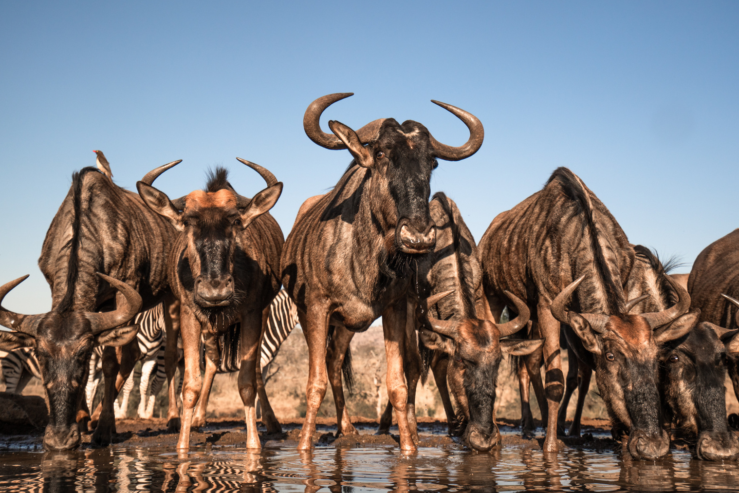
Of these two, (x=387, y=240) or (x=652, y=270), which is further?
(x=652, y=270)

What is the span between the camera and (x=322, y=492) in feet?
13.1

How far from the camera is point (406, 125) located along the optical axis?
21.8 feet

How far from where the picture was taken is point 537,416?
1569cm

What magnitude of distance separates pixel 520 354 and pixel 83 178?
582 cm

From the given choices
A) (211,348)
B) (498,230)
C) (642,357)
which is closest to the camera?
(642,357)

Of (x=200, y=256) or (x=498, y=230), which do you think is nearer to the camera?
(x=200, y=256)

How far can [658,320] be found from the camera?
658 cm

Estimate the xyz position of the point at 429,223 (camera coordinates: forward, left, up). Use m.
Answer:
(5.91, -0.53, 0.20)

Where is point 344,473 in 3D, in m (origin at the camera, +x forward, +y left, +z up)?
(4.90, 0.18, -1.64)

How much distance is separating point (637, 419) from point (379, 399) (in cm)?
969

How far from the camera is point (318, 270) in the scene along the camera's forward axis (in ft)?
22.5

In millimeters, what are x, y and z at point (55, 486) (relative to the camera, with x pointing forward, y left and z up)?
(4245, 1964, -1504)

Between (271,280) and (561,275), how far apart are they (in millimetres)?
3347

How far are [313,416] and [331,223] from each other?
1.98m

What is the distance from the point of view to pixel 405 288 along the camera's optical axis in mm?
7007

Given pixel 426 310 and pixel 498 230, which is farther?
pixel 498 230

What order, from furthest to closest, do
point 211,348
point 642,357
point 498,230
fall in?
point 498,230
point 211,348
point 642,357

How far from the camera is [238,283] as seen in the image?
703cm

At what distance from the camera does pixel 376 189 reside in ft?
21.2

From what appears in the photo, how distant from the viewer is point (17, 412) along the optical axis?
924cm

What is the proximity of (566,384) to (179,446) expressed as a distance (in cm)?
643

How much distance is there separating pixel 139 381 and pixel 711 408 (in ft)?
41.4
